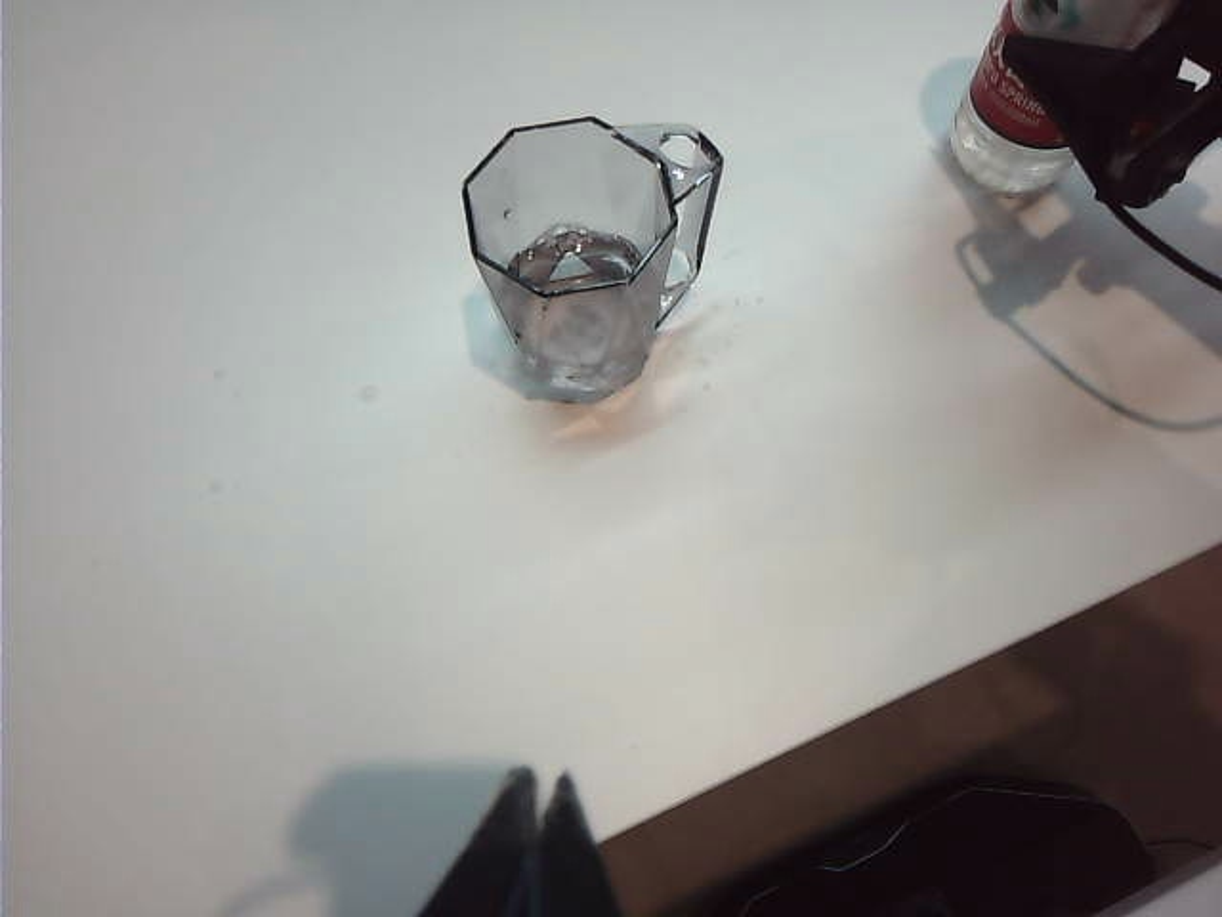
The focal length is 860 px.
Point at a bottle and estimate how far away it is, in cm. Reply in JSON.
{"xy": [1007, 144], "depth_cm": 41.8}
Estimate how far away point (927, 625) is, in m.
0.367
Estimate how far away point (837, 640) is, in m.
0.365
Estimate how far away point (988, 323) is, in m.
0.420
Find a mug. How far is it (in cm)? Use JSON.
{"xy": [587, 211], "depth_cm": 37.2}
